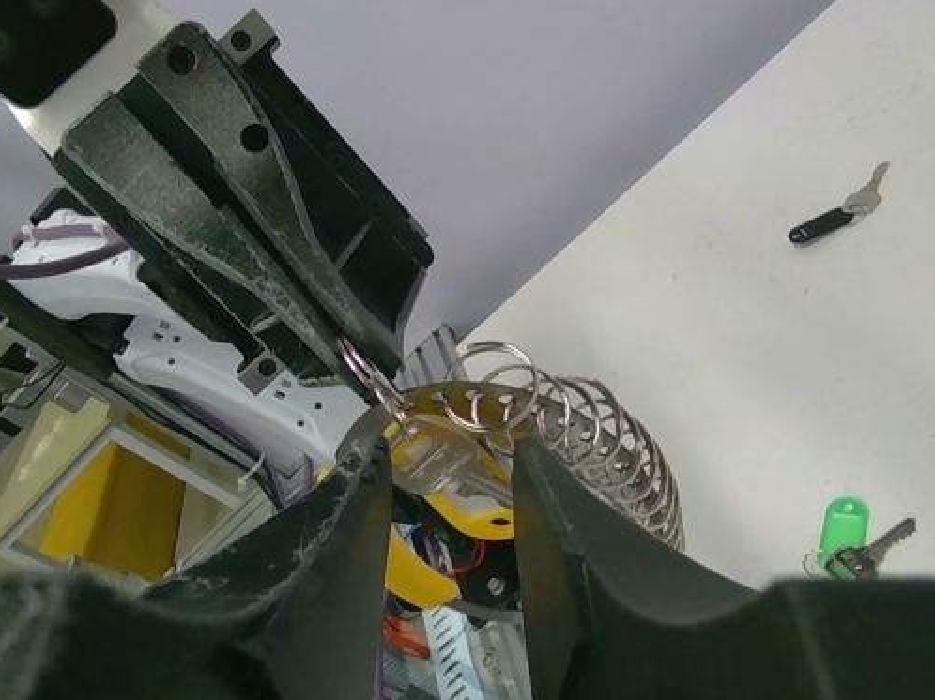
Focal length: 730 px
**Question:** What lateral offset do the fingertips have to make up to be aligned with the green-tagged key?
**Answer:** Right: 22.3 cm.

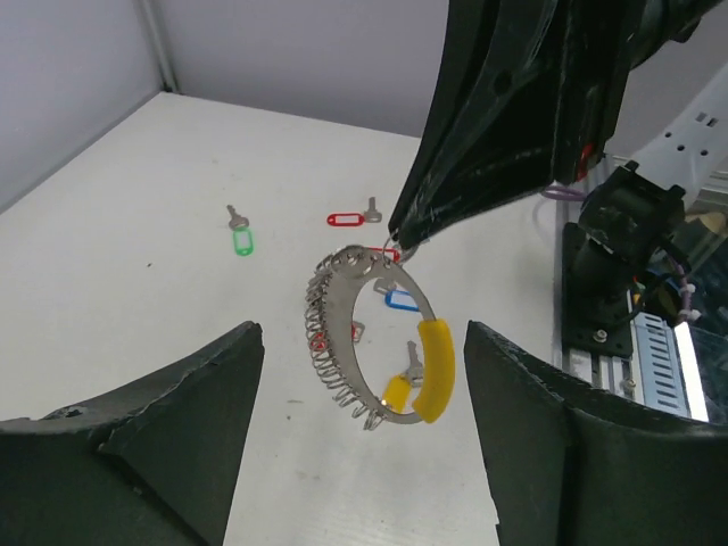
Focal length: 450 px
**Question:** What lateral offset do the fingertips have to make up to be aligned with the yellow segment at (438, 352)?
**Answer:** Right: 3.7 cm.

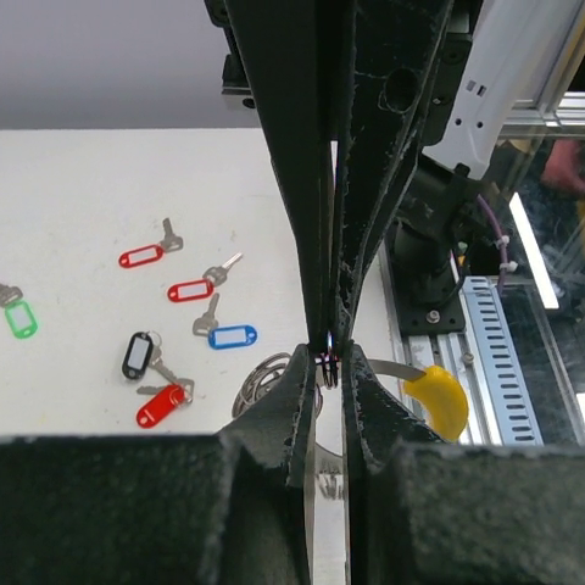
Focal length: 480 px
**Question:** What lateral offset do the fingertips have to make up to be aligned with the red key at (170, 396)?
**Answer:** Left: 15.3 cm.

